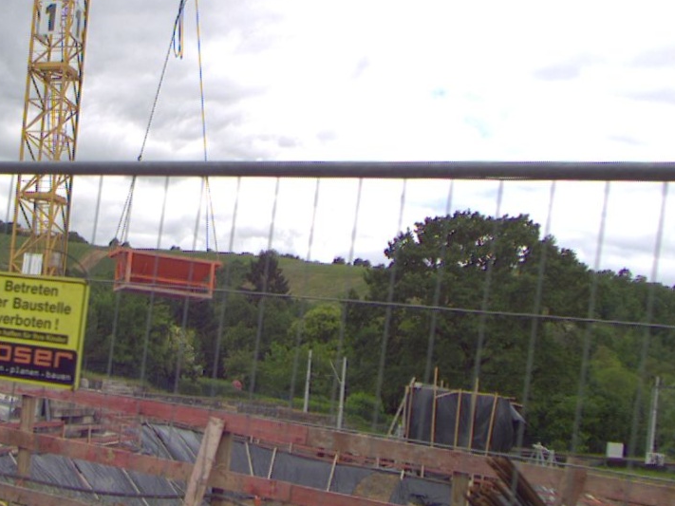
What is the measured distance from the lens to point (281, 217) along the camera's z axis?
2314 millimetres

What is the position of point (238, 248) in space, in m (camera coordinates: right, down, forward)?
(-0.25, -0.01, 2.37)

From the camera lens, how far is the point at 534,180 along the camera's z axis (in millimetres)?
2170

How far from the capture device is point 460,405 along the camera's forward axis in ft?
175

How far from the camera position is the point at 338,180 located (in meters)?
2.30

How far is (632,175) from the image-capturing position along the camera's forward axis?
2083mm

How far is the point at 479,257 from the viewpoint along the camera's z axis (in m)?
82.7

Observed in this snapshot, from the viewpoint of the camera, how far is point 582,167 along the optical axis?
2.13 meters

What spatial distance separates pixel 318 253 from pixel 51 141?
3730cm

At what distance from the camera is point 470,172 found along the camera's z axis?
2211 mm

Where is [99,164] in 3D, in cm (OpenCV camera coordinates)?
(-65, -24, 252)

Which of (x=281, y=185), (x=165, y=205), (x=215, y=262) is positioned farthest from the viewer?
(x=215, y=262)

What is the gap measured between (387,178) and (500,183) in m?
0.25

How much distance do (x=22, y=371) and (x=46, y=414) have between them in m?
0.14

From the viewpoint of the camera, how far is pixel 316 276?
230 cm

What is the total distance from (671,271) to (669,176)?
0.59 feet

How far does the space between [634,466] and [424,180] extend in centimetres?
7261

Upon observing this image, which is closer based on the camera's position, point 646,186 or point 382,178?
point 646,186

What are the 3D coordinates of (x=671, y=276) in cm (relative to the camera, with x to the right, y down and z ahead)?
(64, 5, 202)

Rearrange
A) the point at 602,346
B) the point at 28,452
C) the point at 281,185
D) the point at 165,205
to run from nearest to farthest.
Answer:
the point at 602,346, the point at 165,205, the point at 281,185, the point at 28,452

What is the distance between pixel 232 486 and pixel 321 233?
592 cm

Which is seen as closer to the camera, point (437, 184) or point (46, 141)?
point (437, 184)

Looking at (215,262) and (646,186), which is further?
(215,262)
